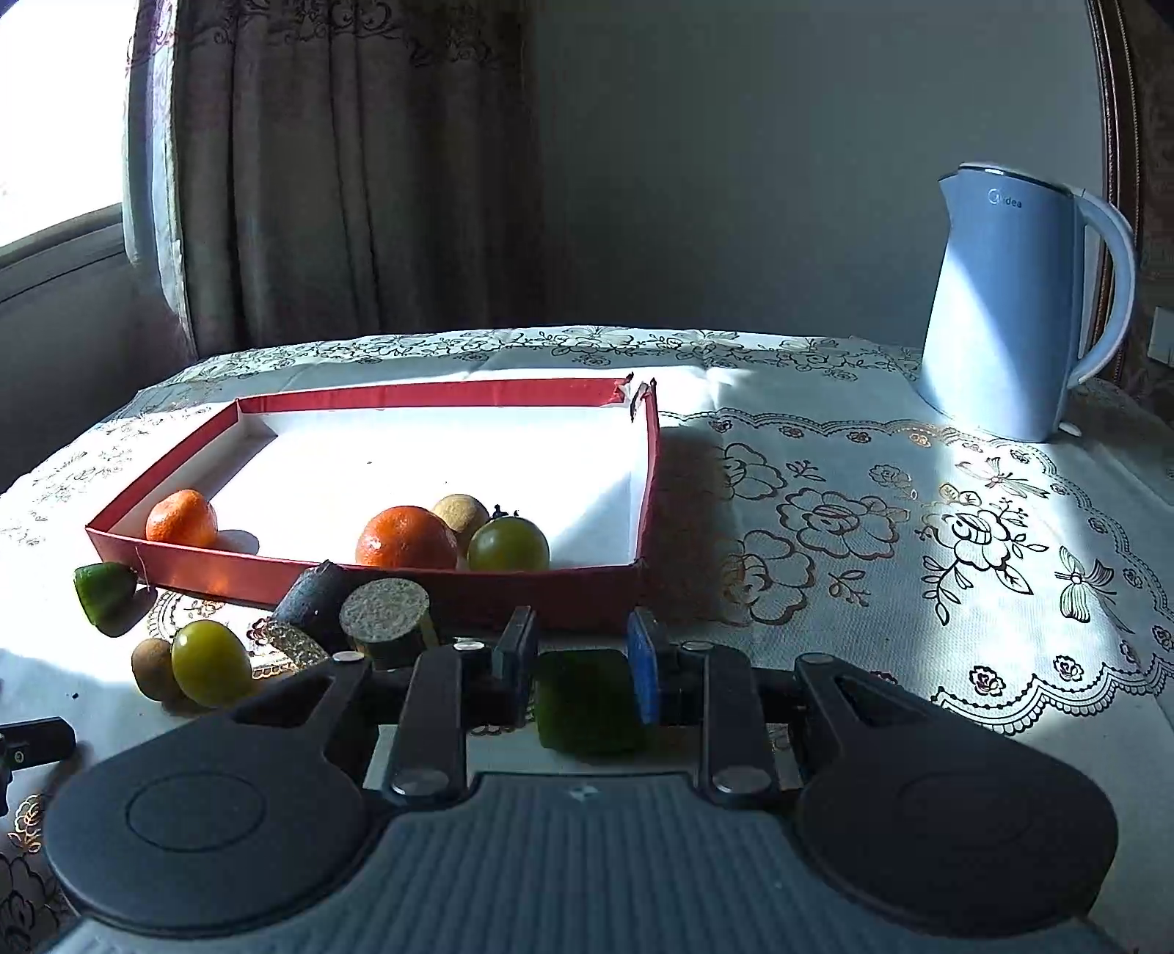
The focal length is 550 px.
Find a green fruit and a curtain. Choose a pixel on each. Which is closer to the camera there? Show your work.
Green fruit: at (508, 544), depth ≈ 21.6 cm
Curtain: at (353, 169), depth ≈ 76.1 cm
Depths: 21.6 < 76.1
Answer: green fruit
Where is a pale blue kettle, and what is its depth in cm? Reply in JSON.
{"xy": [1021, 309], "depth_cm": 31.7}
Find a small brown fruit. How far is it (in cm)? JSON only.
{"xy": [461, 512], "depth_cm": 24.5}
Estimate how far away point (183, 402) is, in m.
0.484
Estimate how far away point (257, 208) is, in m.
0.623
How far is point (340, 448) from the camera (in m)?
0.351
